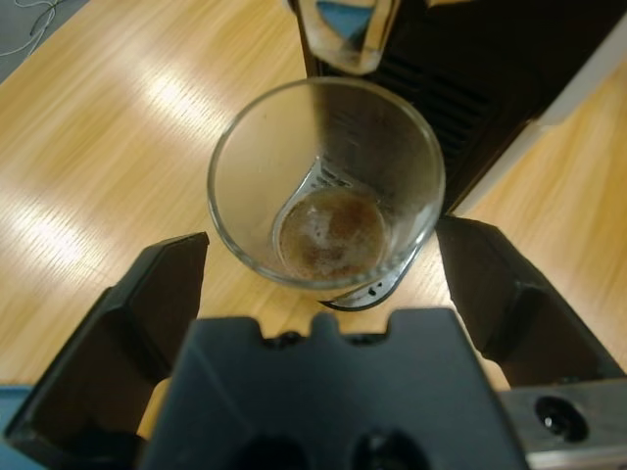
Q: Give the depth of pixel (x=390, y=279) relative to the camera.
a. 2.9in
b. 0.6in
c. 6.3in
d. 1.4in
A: c. 6.3in
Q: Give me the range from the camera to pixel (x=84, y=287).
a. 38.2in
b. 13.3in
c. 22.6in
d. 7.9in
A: d. 7.9in
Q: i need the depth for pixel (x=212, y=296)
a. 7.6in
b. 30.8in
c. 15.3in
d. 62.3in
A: a. 7.6in
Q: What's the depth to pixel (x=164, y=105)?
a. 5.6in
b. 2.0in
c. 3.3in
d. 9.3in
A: d. 9.3in
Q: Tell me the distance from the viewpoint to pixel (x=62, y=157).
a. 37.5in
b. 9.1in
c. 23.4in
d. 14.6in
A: b. 9.1in
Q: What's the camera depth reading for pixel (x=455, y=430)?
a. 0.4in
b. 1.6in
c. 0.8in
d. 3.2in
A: b. 1.6in
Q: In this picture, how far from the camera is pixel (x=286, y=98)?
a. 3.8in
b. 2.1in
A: a. 3.8in
